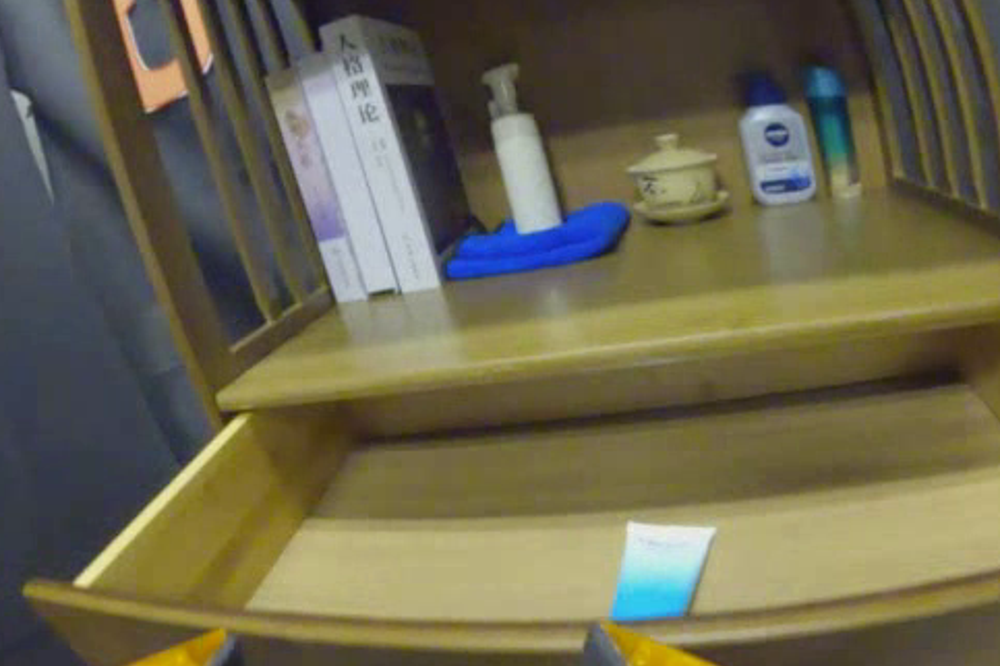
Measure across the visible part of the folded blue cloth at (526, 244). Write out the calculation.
Real size ~ 15.2 cm
Edge pixels: (449, 259), (626, 226)
Size in pixels = sqrt((626 - 449)**2 + (259 - 226)**2) = 180 px
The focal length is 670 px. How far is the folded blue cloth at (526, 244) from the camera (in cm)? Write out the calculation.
Distance from the camera = focal length * real size / size in pixels = 670 * 15.2 / 180 = 56.6 cm
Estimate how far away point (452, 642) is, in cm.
15.7
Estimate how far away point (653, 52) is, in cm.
52.0
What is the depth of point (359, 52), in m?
0.466
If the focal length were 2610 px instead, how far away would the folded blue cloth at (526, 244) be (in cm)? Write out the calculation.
Distance from the camera = focal length * real size / size in pixels = 2610 * 15.2 / 180 = 220.4 cm
